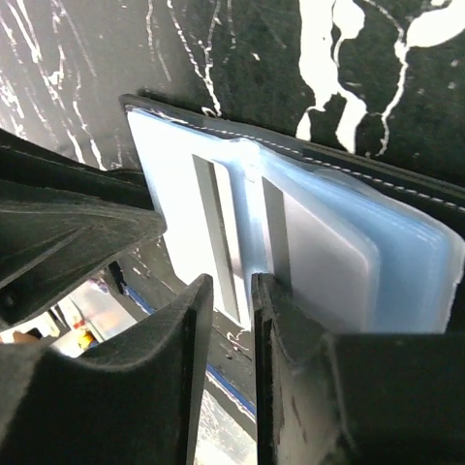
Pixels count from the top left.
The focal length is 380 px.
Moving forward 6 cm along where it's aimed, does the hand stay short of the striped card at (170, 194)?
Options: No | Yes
No
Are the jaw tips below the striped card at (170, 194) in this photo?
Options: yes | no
yes
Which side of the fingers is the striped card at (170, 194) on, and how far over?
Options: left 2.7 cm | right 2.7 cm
left 2.7 cm
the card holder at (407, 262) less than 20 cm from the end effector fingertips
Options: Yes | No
Yes
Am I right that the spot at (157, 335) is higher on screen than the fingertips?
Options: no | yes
no
